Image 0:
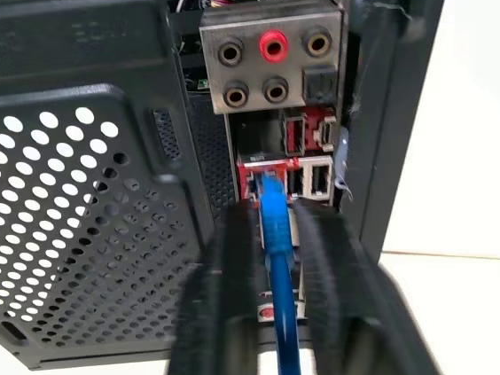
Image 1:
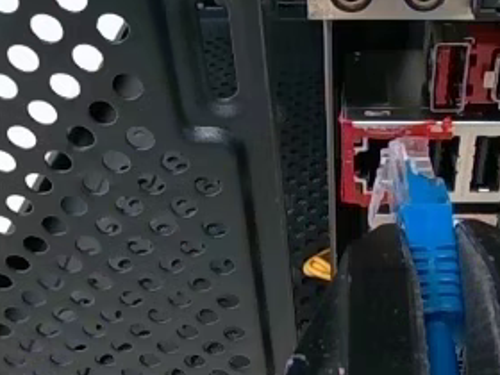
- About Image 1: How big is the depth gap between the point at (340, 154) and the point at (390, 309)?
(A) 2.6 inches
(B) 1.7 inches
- A
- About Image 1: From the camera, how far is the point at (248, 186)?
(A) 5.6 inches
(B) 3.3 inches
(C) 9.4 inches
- A
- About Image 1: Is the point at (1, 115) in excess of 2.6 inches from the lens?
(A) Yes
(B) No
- A
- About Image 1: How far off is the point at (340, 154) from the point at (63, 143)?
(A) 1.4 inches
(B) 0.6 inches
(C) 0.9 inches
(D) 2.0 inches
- D
